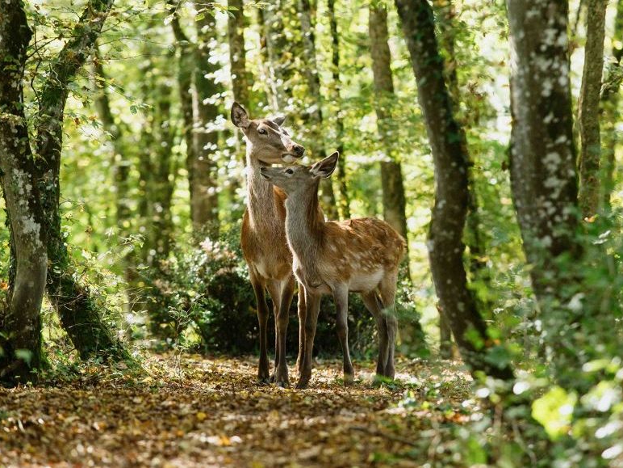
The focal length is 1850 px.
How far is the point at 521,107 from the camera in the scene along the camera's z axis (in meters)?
12.4

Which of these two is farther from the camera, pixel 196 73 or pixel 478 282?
pixel 196 73

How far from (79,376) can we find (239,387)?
6.52 feet

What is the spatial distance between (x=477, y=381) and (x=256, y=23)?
23804 mm

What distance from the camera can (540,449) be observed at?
11.1 m

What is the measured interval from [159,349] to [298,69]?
7.45 meters

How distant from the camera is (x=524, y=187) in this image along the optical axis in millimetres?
12390

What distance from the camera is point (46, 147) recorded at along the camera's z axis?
1925cm

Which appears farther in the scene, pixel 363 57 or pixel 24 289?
pixel 363 57

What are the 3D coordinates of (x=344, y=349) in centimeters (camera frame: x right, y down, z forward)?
(36, 124, 1997)

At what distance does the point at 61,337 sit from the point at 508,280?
22.3 feet

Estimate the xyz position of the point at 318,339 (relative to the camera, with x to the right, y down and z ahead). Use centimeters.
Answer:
(10, 156, 2728)

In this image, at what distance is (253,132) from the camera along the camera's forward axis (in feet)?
70.7

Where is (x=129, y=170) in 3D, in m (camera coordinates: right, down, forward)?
(-5.55, -1.92, 56.48)

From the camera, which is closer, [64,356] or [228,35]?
[64,356]

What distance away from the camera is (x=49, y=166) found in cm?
1930

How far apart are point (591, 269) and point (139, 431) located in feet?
12.6

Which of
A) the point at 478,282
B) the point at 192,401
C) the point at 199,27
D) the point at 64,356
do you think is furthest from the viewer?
the point at 199,27

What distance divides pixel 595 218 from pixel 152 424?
3.58 m

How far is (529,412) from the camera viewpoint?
37.7 feet

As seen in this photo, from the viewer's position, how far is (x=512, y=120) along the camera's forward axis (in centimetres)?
1254

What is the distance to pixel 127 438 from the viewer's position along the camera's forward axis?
12.7 meters

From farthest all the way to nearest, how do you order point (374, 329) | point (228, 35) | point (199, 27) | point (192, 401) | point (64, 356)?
point (199, 27), point (228, 35), point (374, 329), point (64, 356), point (192, 401)
